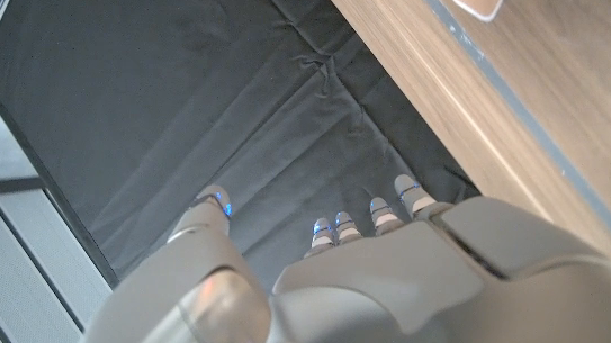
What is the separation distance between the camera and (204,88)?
0.603 metres

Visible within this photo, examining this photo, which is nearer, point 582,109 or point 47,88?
point 582,109

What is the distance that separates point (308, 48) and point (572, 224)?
0.493 m

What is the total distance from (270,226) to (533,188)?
462 millimetres

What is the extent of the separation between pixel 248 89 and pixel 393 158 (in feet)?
1.145

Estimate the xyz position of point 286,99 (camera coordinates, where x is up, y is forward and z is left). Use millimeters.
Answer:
(145, 558, 41)

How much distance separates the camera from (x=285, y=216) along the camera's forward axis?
566mm

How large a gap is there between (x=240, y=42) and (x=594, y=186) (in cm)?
60.7

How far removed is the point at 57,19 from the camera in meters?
0.696

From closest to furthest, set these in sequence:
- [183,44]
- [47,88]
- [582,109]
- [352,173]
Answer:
[582,109] < [352,173] < [183,44] < [47,88]

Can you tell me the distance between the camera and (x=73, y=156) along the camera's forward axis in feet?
2.301

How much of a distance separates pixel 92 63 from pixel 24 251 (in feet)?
3.161

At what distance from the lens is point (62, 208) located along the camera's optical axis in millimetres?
712

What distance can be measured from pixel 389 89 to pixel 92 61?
2.446 ft

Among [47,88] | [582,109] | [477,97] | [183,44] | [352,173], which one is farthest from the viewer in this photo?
[47,88]

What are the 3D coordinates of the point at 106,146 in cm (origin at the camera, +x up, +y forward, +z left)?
(5.8, 67.4, 51.7)

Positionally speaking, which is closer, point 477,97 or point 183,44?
point 477,97

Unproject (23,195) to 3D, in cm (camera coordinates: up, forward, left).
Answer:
(-10.3, 122.1, 131.9)

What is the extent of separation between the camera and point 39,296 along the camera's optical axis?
40.98 inches

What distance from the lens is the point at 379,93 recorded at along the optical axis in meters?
0.511

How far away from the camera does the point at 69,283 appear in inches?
45.12

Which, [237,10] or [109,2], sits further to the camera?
[109,2]

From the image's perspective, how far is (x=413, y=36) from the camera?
28.8cm
